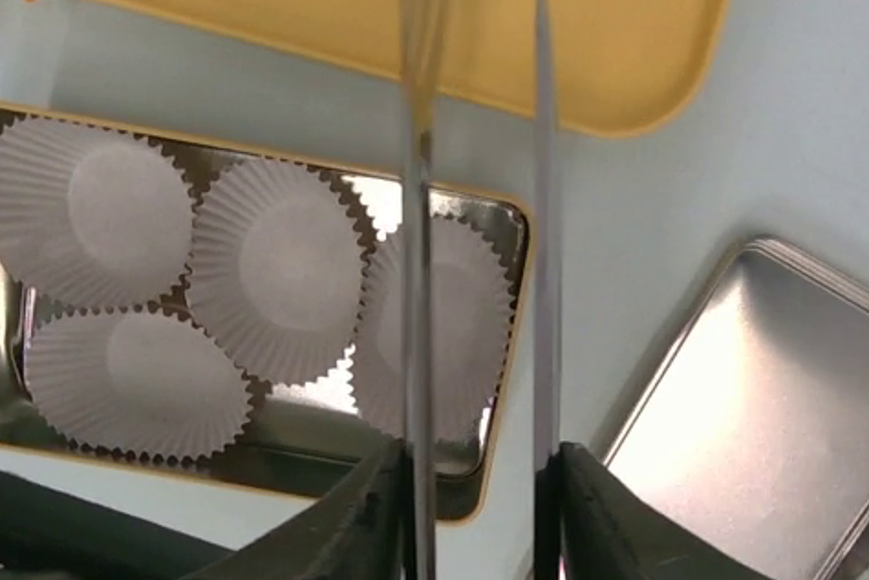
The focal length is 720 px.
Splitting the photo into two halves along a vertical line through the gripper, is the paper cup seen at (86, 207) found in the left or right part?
Left.
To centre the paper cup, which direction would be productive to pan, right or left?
Left.
